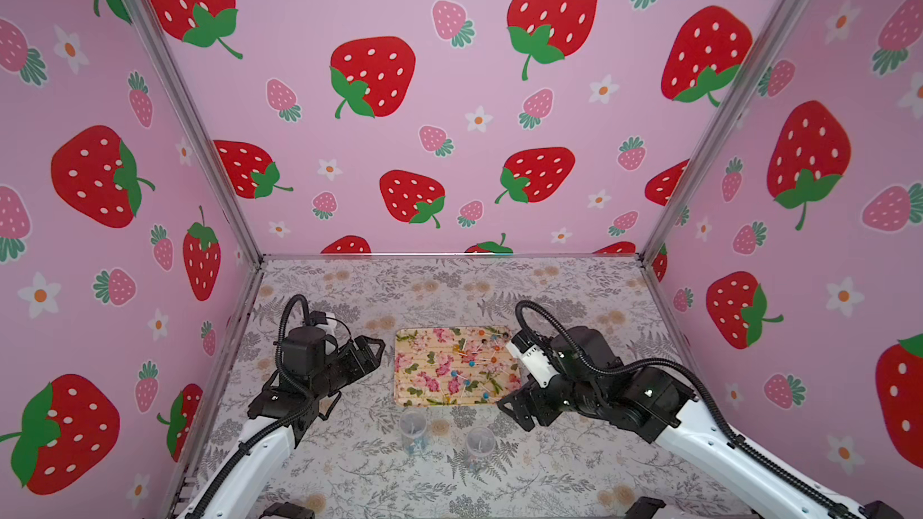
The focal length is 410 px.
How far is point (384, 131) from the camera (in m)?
0.964
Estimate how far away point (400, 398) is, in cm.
94.9
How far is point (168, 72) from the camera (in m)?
0.833
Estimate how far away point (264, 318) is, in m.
1.099
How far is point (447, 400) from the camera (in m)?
0.941
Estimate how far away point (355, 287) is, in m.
1.169
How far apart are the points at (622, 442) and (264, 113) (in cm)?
107.3
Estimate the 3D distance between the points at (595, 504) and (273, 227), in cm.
106.1
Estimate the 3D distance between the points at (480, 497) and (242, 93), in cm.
98.5
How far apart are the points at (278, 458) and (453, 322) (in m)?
0.627
